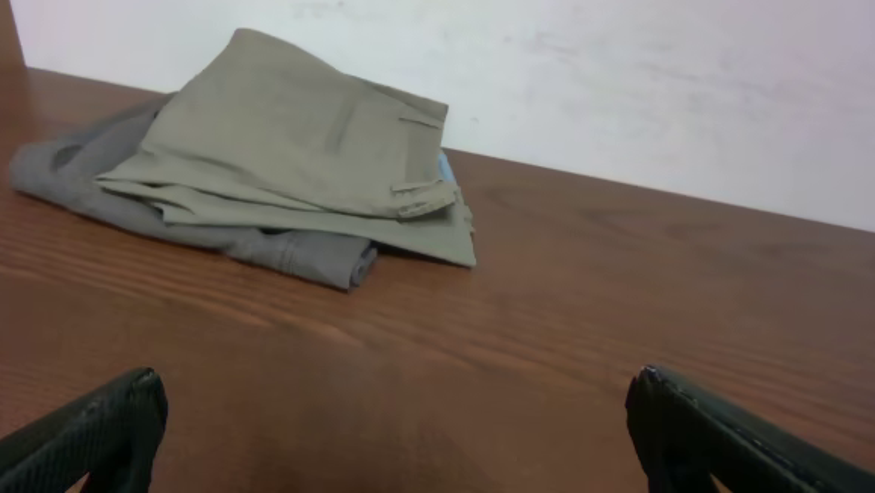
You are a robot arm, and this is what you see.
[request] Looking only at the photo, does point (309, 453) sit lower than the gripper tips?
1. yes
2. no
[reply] 1
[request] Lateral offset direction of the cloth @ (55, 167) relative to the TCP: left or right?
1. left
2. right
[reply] 1
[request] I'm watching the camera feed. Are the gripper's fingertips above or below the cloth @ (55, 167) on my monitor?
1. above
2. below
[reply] 2
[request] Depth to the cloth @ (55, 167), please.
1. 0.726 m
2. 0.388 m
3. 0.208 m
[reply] 2
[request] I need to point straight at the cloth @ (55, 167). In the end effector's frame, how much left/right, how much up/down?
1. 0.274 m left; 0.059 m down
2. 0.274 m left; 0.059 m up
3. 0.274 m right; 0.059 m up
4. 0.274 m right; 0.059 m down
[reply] 1
